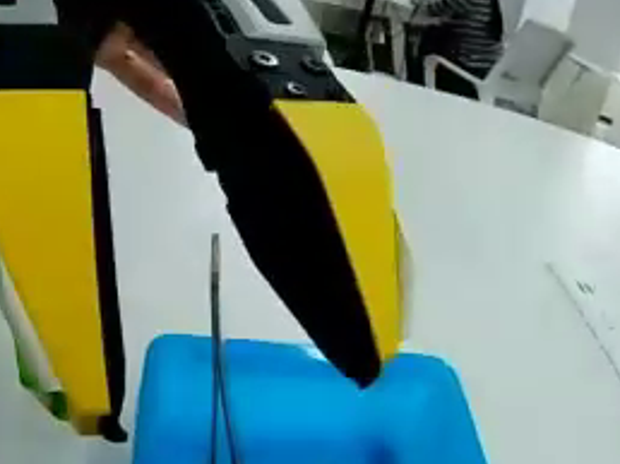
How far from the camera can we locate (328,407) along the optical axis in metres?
0.202

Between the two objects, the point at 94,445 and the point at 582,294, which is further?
the point at 582,294

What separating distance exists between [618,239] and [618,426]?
311 mm

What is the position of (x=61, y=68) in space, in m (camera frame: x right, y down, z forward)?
(-0.039, -0.027, 0.071)

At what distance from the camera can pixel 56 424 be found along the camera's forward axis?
183 millimetres

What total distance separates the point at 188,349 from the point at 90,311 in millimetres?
123

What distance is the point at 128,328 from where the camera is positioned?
0.785 ft

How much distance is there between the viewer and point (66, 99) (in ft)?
0.223

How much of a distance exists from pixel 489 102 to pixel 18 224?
2207 mm

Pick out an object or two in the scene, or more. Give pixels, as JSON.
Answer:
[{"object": "tweezers", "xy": [215, 385]}]

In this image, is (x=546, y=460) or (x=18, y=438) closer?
(x=18, y=438)

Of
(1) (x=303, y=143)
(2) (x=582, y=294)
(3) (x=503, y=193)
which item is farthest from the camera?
(3) (x=503, y=193)

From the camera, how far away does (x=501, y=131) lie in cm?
71.0

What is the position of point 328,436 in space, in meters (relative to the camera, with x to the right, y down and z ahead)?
(0.010, 0.088, 0.209)

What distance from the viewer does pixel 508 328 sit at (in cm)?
32.0

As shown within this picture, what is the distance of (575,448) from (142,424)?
237 mm

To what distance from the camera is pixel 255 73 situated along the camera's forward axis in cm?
9.2

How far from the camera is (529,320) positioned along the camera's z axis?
0.333 m
